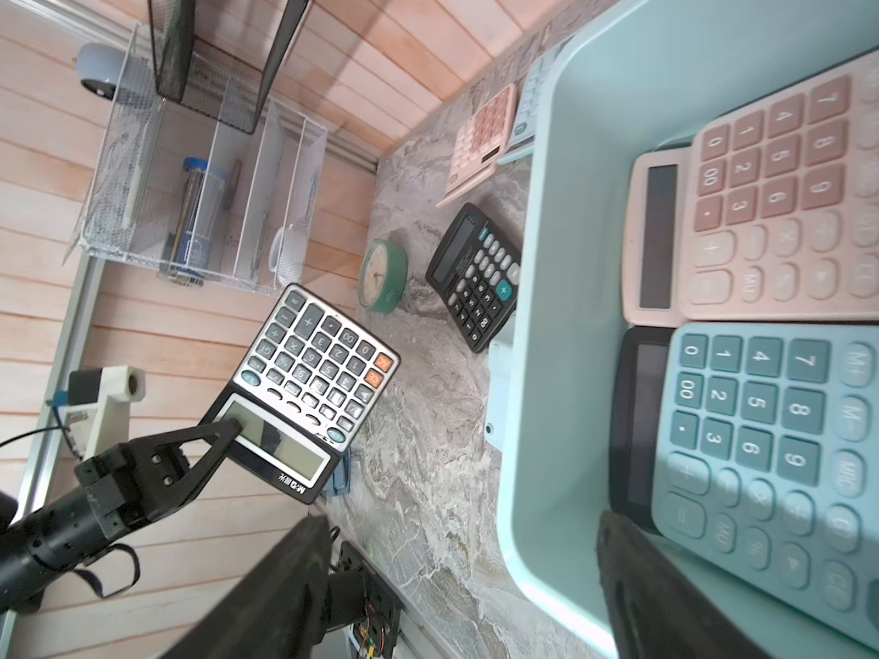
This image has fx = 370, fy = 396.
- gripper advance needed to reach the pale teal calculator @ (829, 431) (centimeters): 6.4
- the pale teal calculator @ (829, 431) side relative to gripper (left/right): right
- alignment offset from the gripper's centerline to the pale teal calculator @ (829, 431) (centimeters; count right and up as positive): [15.9, -2.4]
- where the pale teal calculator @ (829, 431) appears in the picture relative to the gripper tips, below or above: above
